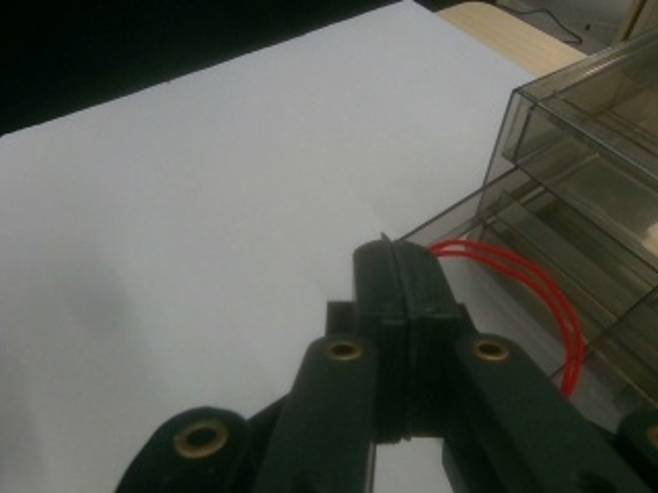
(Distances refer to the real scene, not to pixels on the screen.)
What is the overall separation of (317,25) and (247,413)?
0.35m

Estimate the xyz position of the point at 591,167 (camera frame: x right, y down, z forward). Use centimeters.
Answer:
(9.7, -2.9, 16.1)

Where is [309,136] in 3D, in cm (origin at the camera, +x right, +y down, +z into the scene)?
(-1.3, -7.8, 31.8)

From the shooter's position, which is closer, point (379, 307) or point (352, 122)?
point (379, 307)

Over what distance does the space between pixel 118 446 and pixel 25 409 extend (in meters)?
0.05

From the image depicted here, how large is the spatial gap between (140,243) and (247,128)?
0.378 feet

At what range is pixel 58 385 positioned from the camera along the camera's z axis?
8.56 inches

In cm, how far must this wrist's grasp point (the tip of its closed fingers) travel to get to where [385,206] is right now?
17.0

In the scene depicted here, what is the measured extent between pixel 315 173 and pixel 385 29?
0.19m

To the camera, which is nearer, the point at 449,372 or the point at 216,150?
the point at 449,372

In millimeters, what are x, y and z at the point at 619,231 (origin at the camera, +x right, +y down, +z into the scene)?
(109, -6, 162)

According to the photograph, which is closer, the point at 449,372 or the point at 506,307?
the point at 449,372

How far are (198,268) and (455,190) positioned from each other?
0.538ft

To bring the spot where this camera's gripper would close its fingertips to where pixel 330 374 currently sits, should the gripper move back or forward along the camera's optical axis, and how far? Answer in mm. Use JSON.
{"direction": "back", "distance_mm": 46}

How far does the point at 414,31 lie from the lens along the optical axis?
0.40m

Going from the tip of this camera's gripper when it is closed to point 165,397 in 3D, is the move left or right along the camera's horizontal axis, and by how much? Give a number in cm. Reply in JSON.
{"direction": "left", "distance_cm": 9.0}

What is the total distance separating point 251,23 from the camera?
0.40 metres

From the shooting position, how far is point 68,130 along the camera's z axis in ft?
1.09

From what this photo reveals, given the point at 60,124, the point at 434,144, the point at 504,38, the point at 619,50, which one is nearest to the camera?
the point at 619,50

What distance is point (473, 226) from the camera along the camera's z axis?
0.22m

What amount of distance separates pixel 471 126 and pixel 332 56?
13.8 cm

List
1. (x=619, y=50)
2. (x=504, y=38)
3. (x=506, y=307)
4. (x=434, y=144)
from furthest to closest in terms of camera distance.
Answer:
(x=504, y=38)
(x=434, y=144)
(x=506, y=307)
(x=619, y=50)

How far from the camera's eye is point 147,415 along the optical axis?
20.7 cm

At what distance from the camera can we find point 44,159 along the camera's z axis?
1.034ft

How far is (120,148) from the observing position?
31.9cm

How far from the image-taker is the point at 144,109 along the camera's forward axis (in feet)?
1.13

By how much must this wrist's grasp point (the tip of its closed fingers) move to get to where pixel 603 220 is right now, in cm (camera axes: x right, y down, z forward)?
(9.1, -1.8, 5.4)
